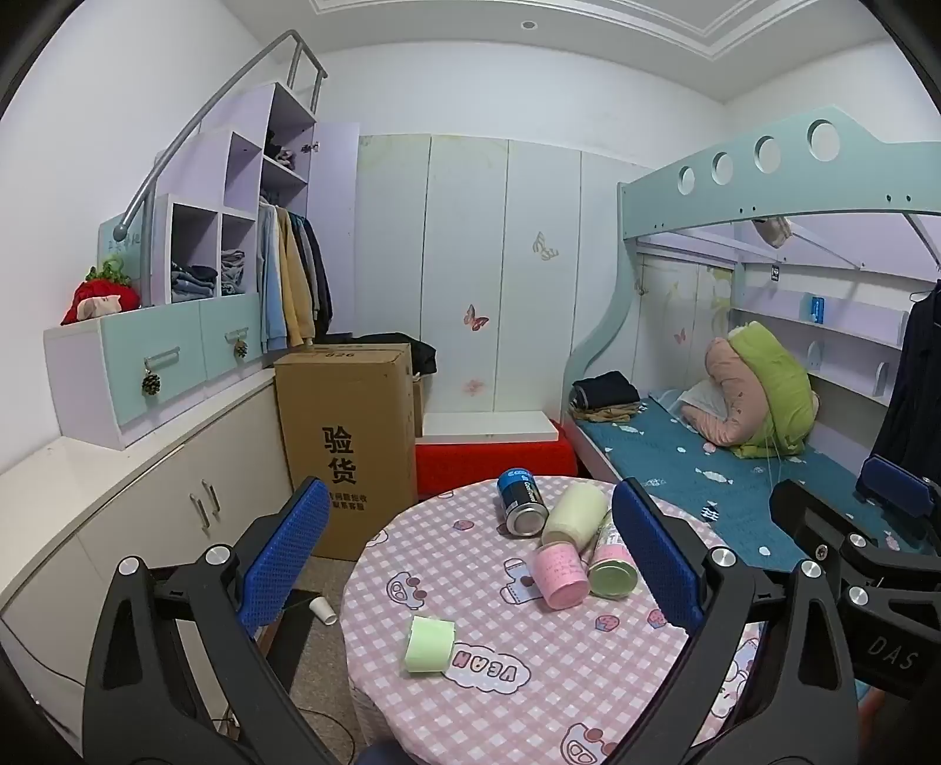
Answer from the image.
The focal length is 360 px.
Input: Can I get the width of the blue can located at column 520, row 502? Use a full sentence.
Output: Width-wise, the blue can located at column 520, row 502 comes in at 5.9 centimetres.
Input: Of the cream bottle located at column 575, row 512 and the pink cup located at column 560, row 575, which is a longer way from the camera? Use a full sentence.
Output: Between the pink cup located at column 560, row 575 and the cream bottle located at column 575, row 512, the one that lies farther from the camera is the cream bottle.
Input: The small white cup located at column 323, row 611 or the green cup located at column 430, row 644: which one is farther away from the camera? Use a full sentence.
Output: In terms of distance to the camera, between the small white cup located at column 323, row 611 and the green cup located at column 430, row 644 the larger belongs to the small white cup.
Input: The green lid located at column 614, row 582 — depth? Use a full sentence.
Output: The distance from the camera to the green lid located at column 614, row 582 comes out to 36.2 centimetres.
